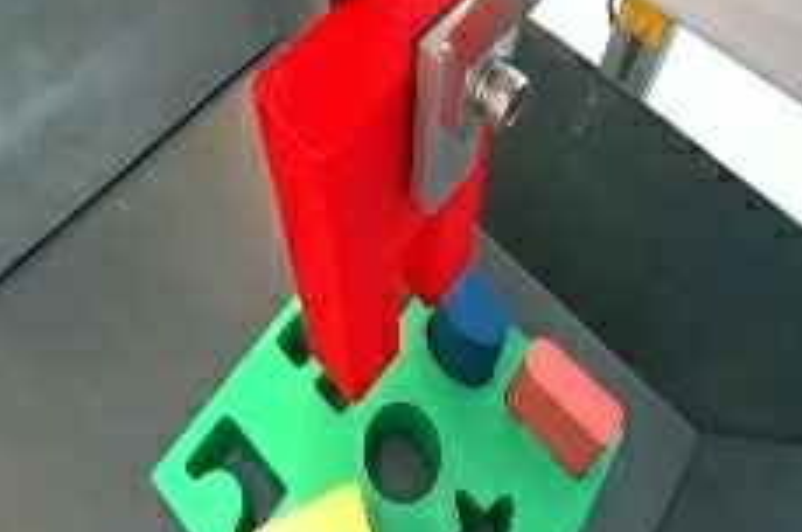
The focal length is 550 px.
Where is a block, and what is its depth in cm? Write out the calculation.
Location: (551, 393)
Opposite edges: (534, 431), (591, 374)
Size in the image = √((591 − 534)² + (431 − 374)²) = 81 px
Real size ≈ 5.0 cm
Depth = focal length × real size / size in the image = 550 × 5.0 / 81 = 34.0 cm
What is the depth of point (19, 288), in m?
0.467
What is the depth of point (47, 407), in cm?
42.4
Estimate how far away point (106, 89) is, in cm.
50.6
